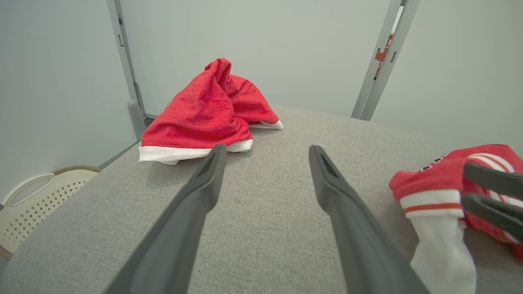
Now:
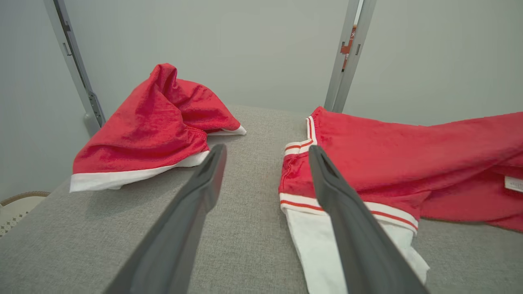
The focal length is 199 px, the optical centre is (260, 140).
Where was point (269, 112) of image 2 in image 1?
[303, 111]
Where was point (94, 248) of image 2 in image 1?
[156, 210]
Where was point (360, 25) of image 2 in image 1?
[397, 33]
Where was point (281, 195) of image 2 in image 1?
hidden
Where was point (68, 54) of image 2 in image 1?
[121, 45]
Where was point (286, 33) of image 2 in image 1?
[322, 37]
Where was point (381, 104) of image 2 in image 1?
[412, 113]
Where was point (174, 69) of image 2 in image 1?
[229, 64]
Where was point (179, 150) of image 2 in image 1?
[229, 136]
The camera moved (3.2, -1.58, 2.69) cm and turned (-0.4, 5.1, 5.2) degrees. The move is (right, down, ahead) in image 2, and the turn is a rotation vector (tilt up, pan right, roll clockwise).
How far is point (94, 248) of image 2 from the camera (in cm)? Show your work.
Match in image 1: (156, 210)
Lens distortion: too large to triangulate
Depth by eye ≈ 18.8 cm
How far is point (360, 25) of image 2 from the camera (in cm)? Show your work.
Match in image 1: (397, 33)
Lens distortion: small
Corrected for the turn = (397, 33) rotated by (0.4, -5.1, -5.2) degrees = (363, 26)
Disparity in x = 363 - 360 = 3 px, too small to triangulate
Depth by eye ≈ 62.0 cm
